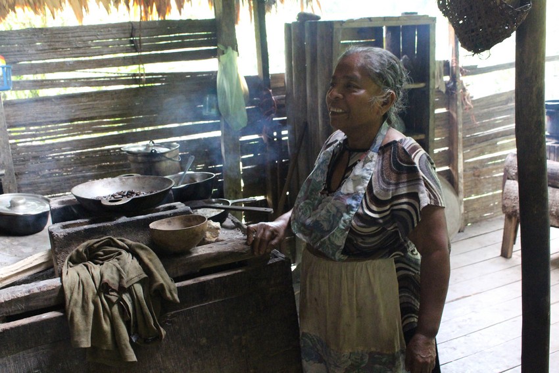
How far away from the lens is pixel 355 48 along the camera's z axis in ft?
6.47

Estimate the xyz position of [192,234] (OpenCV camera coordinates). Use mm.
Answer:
(-367, 202, 2104)

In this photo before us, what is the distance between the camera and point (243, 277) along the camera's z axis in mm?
2193

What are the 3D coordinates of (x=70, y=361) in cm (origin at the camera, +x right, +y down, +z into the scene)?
(-80, 67, 191)

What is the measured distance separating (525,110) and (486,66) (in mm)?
4101

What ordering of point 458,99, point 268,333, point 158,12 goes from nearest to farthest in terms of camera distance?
point 268,333 → point 158,12 → point 458,99

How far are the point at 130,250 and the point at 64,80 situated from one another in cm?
256

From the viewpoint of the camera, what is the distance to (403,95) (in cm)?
210

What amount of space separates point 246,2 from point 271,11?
0.27m

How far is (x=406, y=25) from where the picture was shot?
14.3 feet

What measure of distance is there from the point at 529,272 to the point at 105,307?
5.48 feet

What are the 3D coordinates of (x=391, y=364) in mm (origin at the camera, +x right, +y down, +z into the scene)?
(441, 700, 1960)

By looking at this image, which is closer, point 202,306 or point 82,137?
point 202,306

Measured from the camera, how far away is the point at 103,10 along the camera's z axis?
14.1ft

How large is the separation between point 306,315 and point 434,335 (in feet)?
1.80

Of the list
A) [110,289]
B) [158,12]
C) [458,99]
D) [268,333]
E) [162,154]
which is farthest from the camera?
[458,99]

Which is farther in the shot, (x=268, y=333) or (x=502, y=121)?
(x=502, y=121)

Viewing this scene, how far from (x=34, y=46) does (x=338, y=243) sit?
323 cm

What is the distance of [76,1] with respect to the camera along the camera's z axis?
4012mm

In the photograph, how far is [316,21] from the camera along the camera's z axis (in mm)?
4090

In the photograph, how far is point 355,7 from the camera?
7.79 metres

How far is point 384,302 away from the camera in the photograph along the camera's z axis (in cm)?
194
